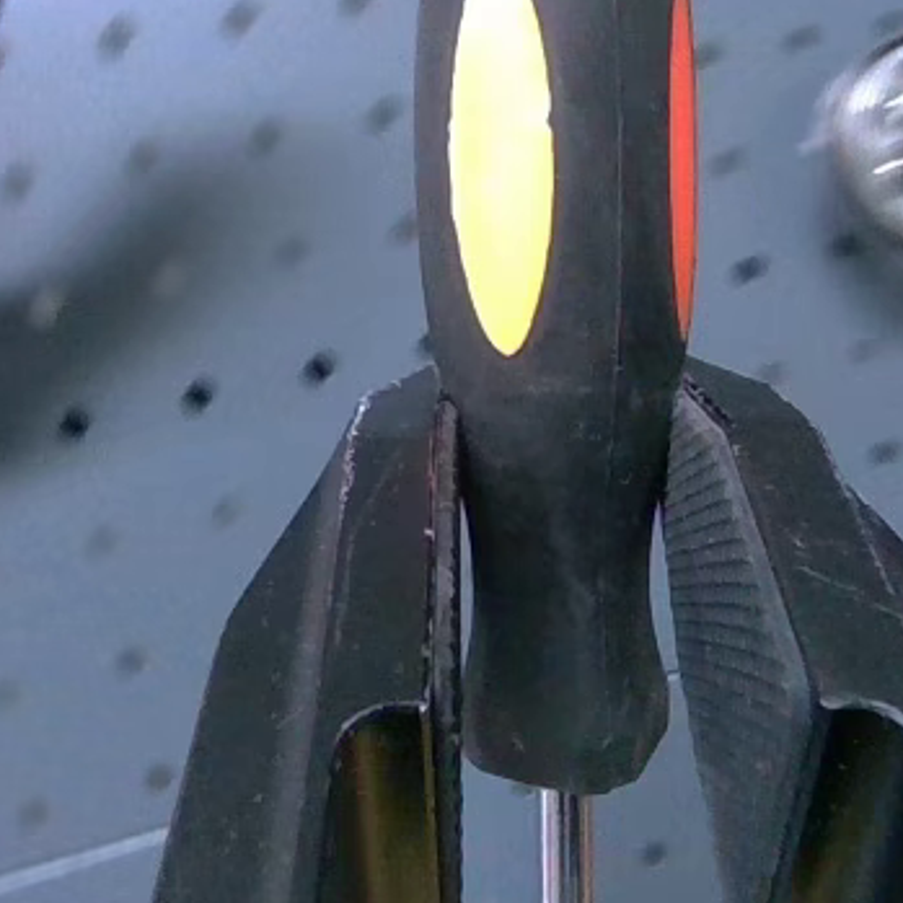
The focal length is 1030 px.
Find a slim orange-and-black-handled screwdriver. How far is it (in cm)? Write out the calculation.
Location: (554, 84)
Edges: (425, 292), (689, 292)
Apparent size = 689 − 425 = 264 px
True size ≈ 2.3 cm
Distance = focal length × true size / apparent size = 1030 × 2.3 / 264 = 9.0 cm
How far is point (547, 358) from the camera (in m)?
0.086
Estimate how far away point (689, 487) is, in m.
0.088
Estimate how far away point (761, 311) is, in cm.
23.1
